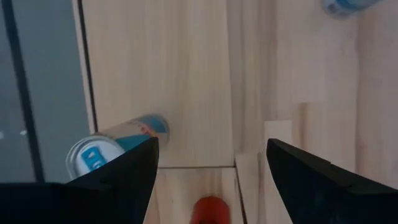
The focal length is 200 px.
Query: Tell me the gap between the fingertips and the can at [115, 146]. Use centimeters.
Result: roughly 8.6 cm
